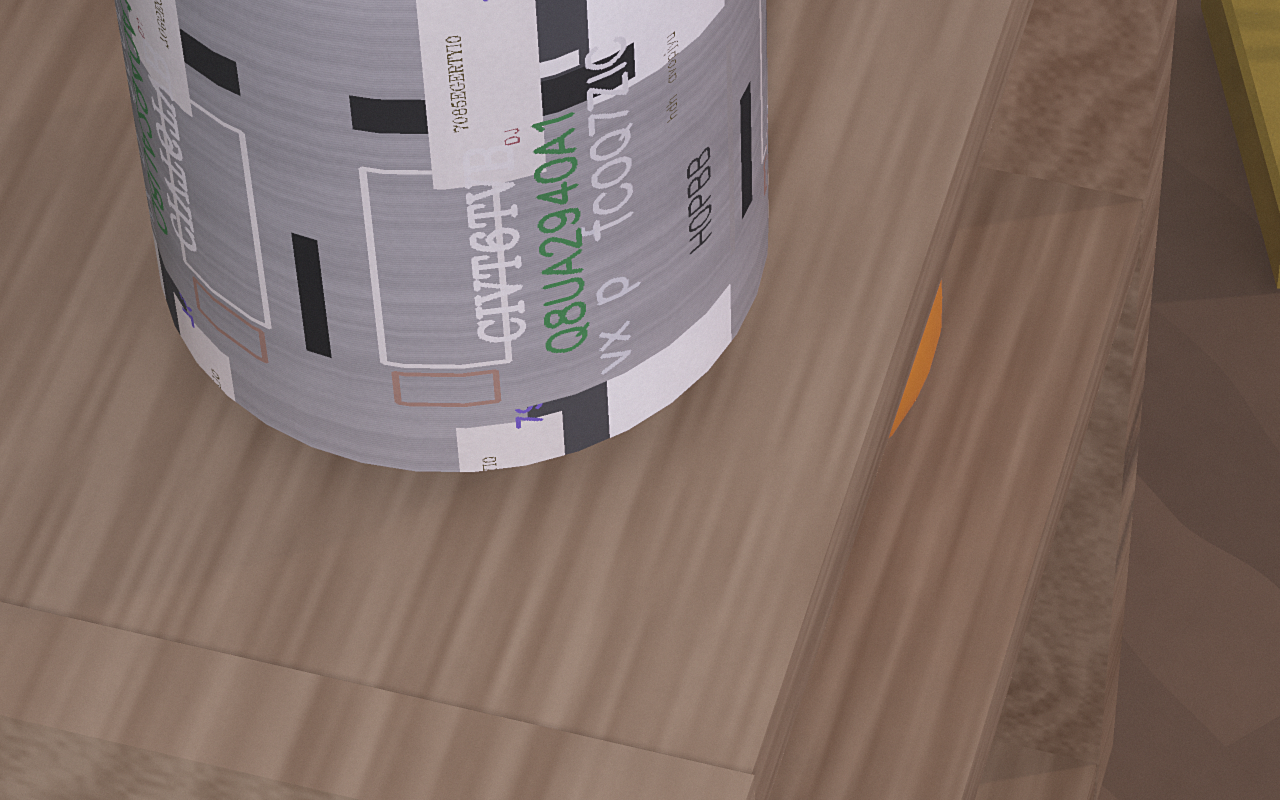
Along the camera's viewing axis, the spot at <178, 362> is 68.2cm out.
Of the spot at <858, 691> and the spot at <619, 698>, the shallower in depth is the spot at <619, 698>.
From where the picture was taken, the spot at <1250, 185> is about 123.4cm away.
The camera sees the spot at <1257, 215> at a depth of 122.9cm.
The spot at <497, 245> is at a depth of 62.4cm.
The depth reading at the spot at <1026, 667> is 108.8cm.
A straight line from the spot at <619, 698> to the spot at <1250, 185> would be 61.7cm long.
